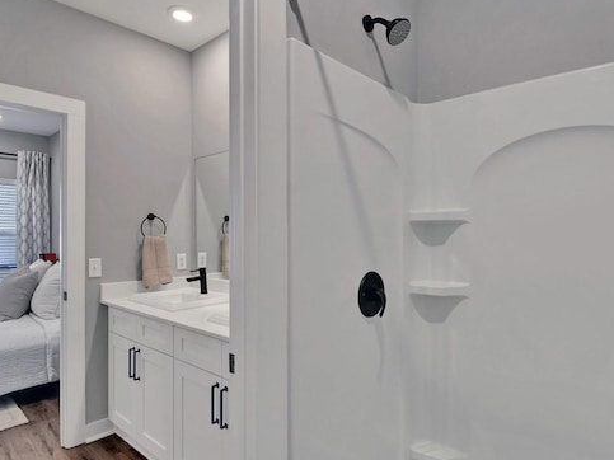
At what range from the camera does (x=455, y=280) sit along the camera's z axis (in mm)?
1556

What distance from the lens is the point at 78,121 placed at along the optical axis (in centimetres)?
242

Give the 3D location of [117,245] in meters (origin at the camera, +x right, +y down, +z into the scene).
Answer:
(-1.23, 0.10, 2.63)

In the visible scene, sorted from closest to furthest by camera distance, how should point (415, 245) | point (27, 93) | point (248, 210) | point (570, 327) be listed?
1. point (248, 210)
2. point (570, 327)
3. point (415, 245)
4. point (27, 93)

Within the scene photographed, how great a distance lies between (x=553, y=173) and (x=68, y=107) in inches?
98.9

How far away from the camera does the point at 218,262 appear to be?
2791mm

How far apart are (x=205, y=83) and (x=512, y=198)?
2240 mm

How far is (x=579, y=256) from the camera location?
4.36 feet

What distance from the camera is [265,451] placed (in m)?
1.07

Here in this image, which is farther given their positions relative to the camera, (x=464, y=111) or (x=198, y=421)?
(x=198, y=421)

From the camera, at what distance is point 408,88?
1674 millimetres

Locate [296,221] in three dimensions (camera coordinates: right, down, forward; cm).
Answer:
(-3, -2, 114)

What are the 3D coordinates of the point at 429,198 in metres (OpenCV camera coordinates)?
(0.48, -0.12, 1.61)

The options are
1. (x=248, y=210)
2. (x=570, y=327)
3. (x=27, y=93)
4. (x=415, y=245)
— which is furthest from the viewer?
(x=27, y=93)

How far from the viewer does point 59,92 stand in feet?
7.80

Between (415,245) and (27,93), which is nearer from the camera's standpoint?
(415,245)

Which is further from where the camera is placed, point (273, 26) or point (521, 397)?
point (521, 397)

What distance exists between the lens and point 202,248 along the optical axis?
9.63ft

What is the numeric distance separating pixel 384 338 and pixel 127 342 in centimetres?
160

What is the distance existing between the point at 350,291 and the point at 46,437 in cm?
244

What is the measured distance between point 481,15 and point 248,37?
1.01m

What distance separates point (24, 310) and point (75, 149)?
197 centimetres

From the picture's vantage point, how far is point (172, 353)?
199 centimetres
